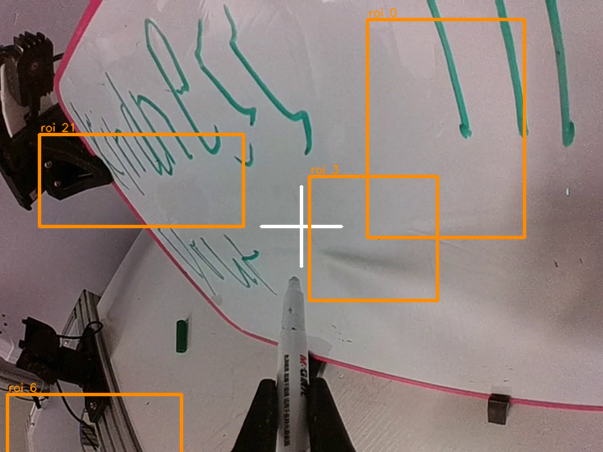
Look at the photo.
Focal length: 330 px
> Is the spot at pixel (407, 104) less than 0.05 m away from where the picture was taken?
Nope
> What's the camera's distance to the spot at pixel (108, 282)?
0.642 m
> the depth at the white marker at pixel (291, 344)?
0.104 m
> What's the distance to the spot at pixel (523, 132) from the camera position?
0.065 m
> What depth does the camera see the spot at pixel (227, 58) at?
0.096 m
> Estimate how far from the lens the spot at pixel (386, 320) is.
0.159 m
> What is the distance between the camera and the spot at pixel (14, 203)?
0.458 m
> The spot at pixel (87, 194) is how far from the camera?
0.547 m
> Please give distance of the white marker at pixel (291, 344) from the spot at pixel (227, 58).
0.097 m
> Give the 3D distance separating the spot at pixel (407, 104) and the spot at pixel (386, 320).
0.115 m
